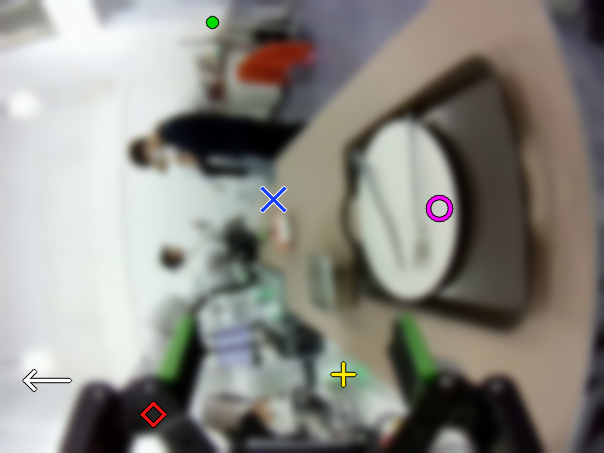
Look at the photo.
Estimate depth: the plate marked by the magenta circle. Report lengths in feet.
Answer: I'd say 1.3 ft.
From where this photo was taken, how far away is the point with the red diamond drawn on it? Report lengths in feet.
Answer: It's 0.3 ft away.
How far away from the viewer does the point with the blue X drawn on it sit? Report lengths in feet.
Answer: Maybe 7.0 ft.
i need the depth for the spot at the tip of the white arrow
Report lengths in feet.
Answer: It's roughly 10.4 ft from the lens.
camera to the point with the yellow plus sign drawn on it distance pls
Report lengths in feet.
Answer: Its depth is about 3.7 ft.
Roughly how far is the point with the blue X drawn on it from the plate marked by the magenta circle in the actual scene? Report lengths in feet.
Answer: About 5.8 ft, straight-line.
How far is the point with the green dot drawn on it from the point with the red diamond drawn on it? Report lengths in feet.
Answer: I'd say 13.9 ft.
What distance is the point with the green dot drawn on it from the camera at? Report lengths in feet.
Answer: About 11.0 ft from the camera.
